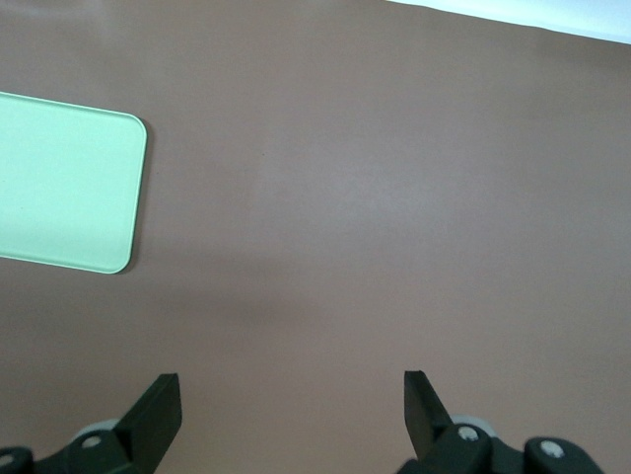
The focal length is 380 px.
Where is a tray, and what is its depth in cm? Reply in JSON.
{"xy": [71, 158], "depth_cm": 62.5}
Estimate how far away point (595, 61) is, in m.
0.628
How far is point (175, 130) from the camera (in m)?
0.626
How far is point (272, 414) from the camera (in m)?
0.655
